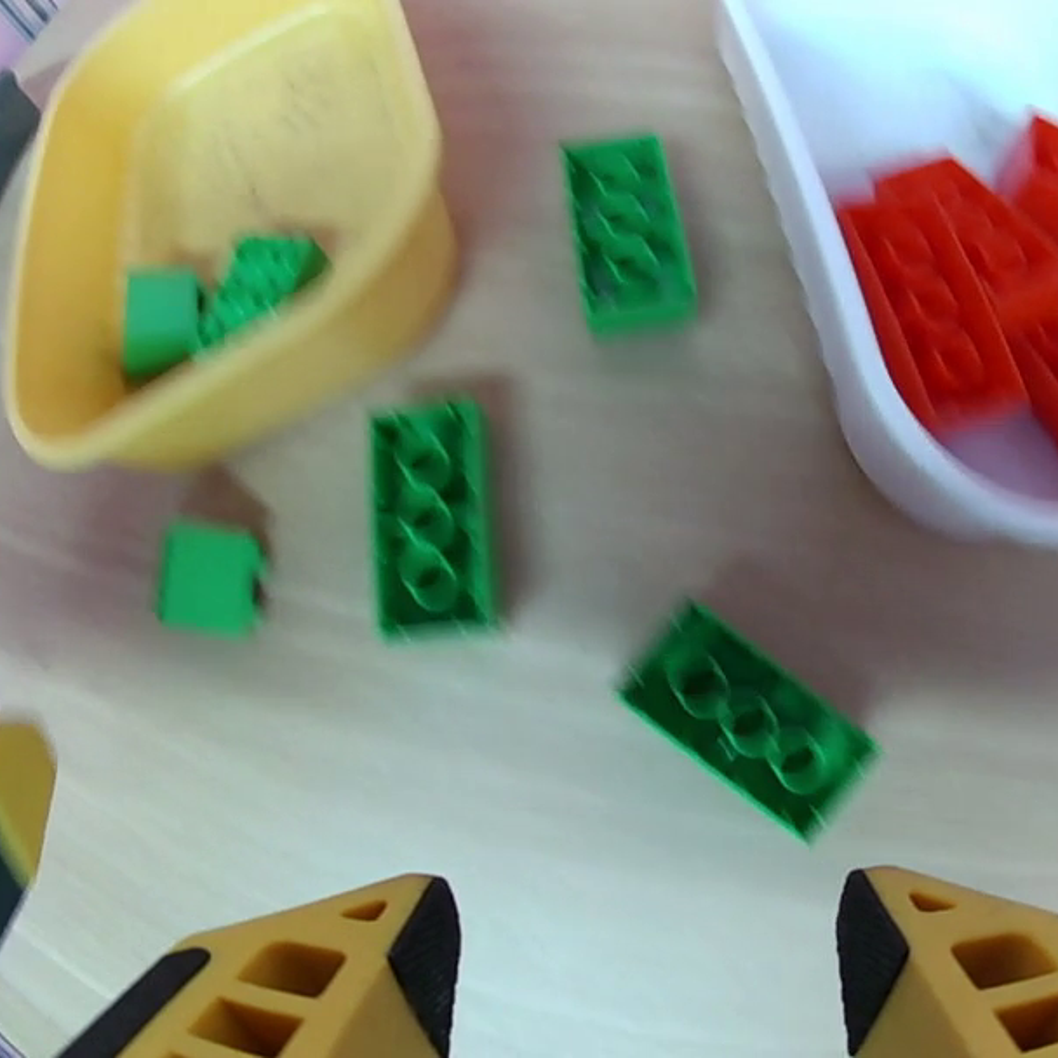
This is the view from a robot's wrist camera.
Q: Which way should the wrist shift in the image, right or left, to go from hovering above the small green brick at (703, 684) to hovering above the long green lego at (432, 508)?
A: left
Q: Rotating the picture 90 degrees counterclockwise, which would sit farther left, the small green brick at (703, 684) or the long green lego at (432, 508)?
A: the long green lego
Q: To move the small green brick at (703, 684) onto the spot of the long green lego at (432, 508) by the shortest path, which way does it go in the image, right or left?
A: left
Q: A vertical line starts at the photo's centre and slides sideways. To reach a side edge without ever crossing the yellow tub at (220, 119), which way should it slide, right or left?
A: right
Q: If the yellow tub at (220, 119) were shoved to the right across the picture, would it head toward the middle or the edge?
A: the middle
